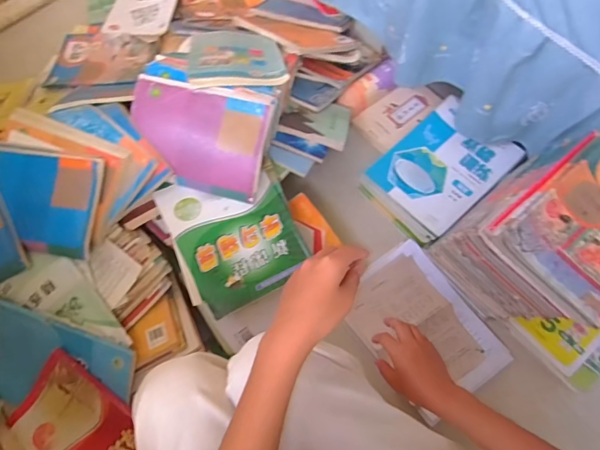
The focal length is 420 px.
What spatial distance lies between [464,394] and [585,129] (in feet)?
1.759

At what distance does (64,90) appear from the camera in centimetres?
106.7

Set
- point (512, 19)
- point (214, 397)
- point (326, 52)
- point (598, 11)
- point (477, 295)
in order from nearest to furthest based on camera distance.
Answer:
point (214, 397)
point (598, 11)
point (512, 19)
point (477, 295)
point (326, 52)

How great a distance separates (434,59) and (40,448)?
3.557 ft

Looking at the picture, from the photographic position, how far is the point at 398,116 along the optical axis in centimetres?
104.4

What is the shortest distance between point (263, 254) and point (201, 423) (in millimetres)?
385

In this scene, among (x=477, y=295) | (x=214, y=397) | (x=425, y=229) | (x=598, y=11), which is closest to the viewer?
(x=214, y=397)

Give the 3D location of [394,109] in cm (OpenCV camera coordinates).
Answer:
(23.6, -27.8, 105.7)

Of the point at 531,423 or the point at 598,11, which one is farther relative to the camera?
the point at 531,423

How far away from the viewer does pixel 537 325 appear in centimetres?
79.1

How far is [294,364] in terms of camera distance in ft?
1.152

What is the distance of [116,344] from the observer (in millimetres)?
737

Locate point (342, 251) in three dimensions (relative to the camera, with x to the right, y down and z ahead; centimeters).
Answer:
(4.2, 2.8, 41.4)

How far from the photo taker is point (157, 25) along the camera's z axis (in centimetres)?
115.0

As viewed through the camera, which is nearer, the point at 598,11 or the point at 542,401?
the point at 598,11

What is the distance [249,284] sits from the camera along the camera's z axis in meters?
0.752

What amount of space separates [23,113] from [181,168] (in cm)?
32.2

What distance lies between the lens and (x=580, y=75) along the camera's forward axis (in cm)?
68.0

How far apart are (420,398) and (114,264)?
586mm

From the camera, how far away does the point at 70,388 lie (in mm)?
757

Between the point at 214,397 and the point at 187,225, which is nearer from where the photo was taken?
the point at 214,397

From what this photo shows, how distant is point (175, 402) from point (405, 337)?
1.017 feet

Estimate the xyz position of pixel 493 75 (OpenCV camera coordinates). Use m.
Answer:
(0.364, -0.276, 0.803)
